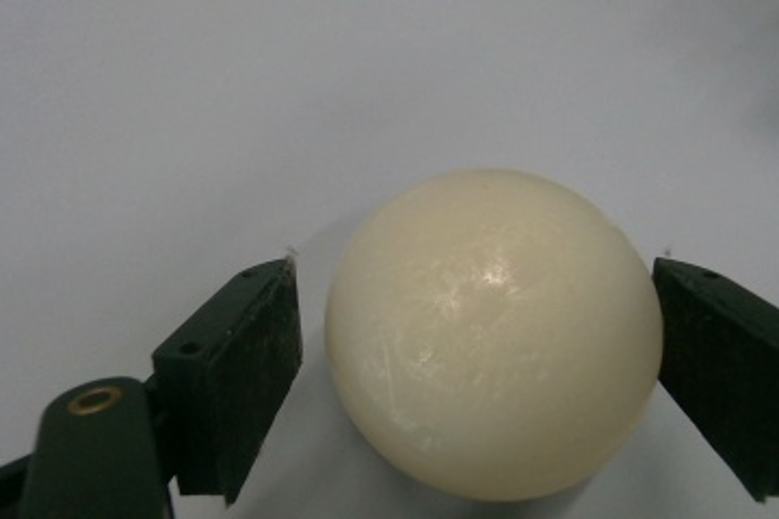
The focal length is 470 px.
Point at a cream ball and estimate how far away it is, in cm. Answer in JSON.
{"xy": [494, 312], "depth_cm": 8.7}
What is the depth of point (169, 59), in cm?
16.1
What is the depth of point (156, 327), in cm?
11.9
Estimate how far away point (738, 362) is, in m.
0.07
